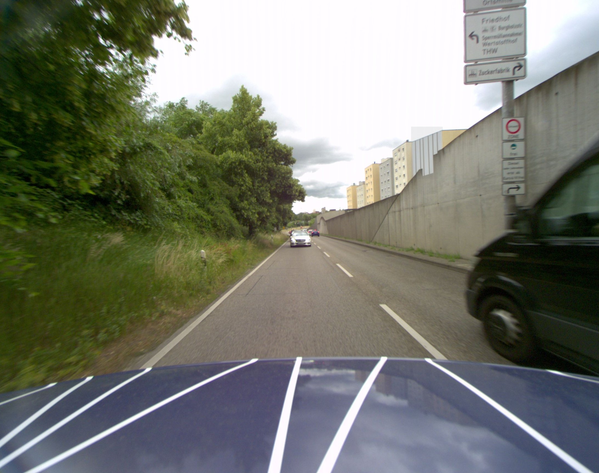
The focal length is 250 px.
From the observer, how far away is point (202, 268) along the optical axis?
23.7 feet

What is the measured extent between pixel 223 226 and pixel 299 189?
831cm

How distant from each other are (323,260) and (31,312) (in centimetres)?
1088

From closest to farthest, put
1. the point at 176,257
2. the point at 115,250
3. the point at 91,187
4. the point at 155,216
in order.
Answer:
the point at 91,187
the point at 115,250
the point at 176,257
the point at 155,216

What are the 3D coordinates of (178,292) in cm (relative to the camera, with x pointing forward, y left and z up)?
(590, 282, -130)

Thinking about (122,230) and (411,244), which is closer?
(122,230)

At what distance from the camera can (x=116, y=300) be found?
4249 millimetres

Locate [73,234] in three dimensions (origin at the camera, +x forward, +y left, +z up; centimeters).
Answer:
(558, 499, 4)

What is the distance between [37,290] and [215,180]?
1518 cm

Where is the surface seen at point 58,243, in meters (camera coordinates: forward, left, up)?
(5.38, 5.12, -0.14)

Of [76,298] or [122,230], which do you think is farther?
[122,230]

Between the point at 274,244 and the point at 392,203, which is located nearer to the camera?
the point at 392,203

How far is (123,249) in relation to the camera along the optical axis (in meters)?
6.43

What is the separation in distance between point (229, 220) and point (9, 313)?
1185 cm

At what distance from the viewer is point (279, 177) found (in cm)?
2033

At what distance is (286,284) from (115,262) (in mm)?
4332

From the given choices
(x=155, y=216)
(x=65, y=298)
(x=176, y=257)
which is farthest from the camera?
(x=155, y=216)

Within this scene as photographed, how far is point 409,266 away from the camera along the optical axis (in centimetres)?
1018

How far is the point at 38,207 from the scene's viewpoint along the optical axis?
20.1ft

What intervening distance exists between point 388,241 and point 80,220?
16149 millimetres

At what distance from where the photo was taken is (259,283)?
26.6ft

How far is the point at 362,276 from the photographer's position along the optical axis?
8.53 metres

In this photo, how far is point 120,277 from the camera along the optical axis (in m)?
4.96
